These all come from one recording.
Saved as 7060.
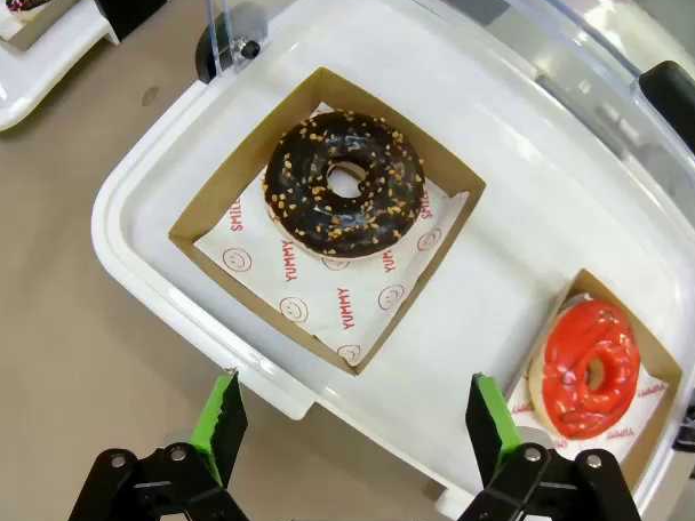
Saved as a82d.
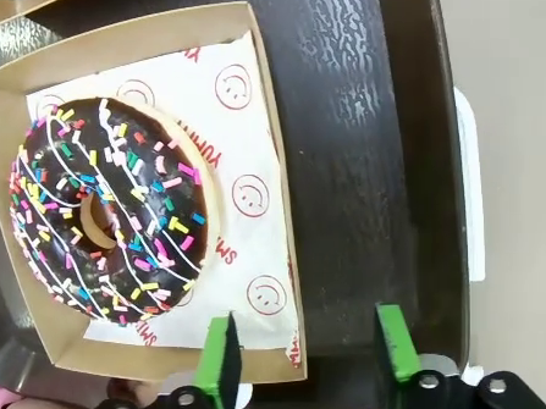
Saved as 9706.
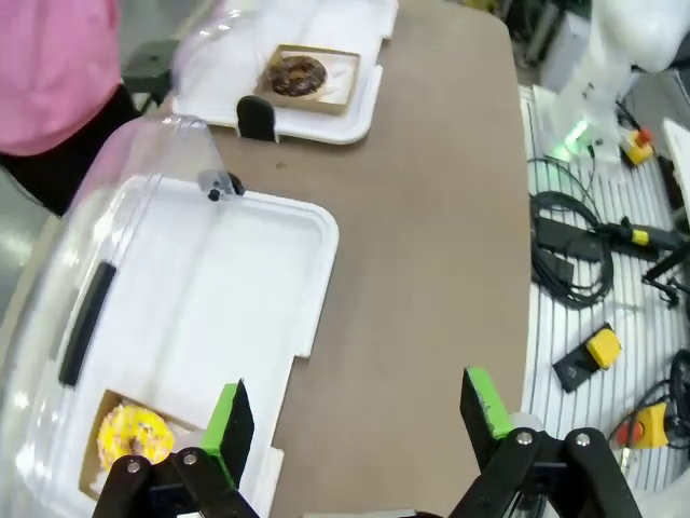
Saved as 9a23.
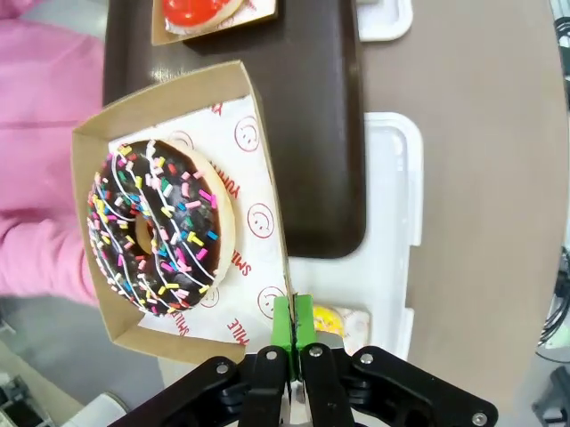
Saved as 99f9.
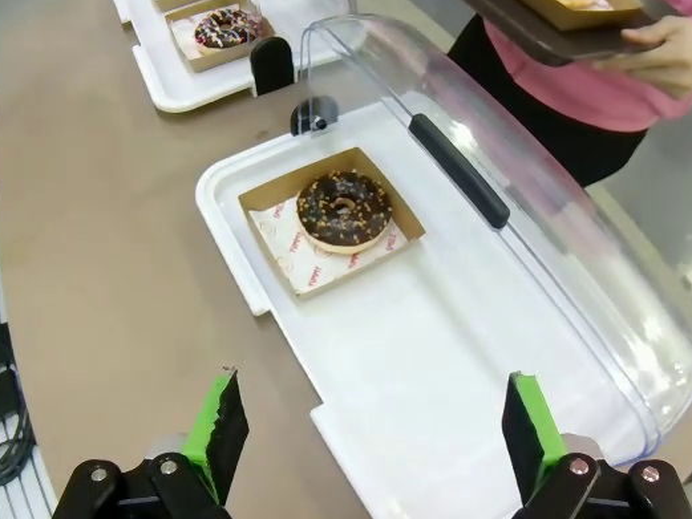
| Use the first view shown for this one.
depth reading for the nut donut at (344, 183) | 25.3 cm |
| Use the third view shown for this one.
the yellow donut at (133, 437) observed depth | 33.6 cm |
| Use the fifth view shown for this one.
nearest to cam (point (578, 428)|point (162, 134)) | Point (578, 428) |
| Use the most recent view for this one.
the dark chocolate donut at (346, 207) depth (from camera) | 47.6 cm |
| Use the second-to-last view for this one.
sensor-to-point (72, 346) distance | 233.2 cm |
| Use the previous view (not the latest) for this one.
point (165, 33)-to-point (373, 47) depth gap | 14.7 cm |
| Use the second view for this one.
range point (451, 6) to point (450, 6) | 0.1 cm |
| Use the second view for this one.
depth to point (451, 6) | 32.4 cm |
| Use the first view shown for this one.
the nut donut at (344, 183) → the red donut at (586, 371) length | 19.9 cm |
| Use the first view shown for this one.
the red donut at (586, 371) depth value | 23.4 cm |
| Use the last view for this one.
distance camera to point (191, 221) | 49.8 cm |
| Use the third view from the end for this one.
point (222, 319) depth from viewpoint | 42.2 cm |
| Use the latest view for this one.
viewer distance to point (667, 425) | 22.4 cm |
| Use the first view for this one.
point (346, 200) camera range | 22.7 cm |
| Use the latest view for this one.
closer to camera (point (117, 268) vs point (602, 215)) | Point (602, 215) |
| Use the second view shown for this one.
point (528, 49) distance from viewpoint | 32.1 cm |
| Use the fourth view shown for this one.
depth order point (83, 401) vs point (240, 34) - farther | Point (83, 401) |
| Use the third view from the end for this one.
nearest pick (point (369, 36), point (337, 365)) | Point (337, 365) |
